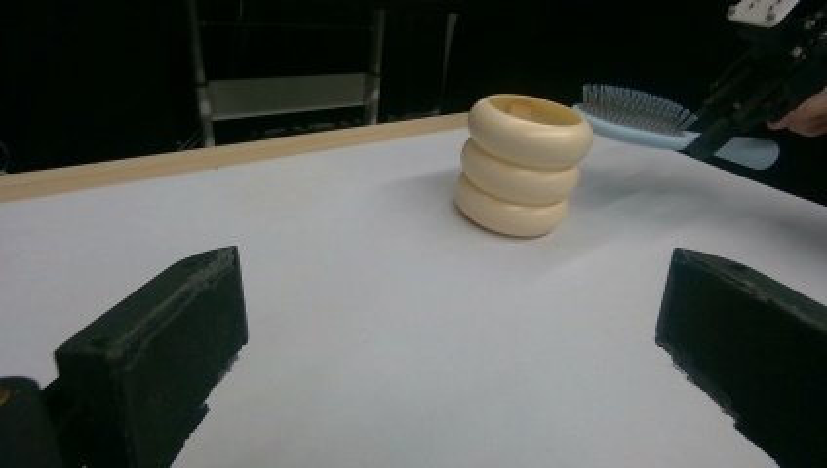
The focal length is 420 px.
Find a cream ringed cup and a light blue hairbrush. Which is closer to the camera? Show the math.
Cream ringed cup: pixel (529, 160), depth ~ 32.0 cm
Light blue hairbrush: pixel (632, 110), depth ~ 41.0 cm
Compare the depths: 32.0 < 41.0
Closer to the camera: cream ringed cup
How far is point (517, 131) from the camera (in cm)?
31.4
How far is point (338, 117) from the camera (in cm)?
194.0
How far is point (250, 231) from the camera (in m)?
0.322
